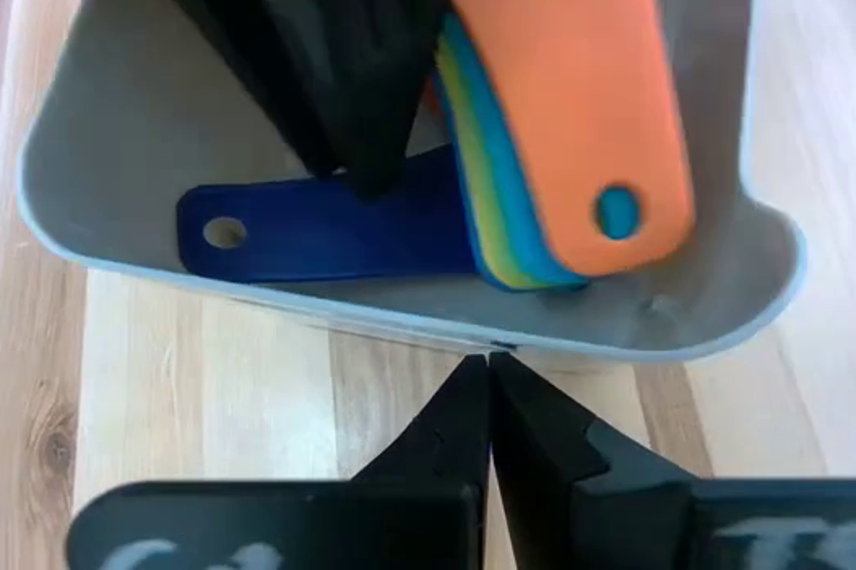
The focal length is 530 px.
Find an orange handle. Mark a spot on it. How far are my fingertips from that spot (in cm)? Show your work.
Where the fingertips would meet: pixel (485, 376), depth: about 11.0 cm
Orange handle: pixel (570, 46), depth: about 8.5 cm
Forward = object depth - fingertip depth = 8.5 - 11.0 = -2.5 cm
Right of the fingertips: about 1.2 cm
Down from the fingertips: about -5.8 cm
Straight-line distance = sqrt(forward^2 + right^2 + down^2) = sqrt((-2.5)^2 + 1.2^2 + (-5.8)^2) = 6.4 cm
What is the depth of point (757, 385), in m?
0.15
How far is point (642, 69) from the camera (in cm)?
8.7
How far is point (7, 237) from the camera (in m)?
0.19
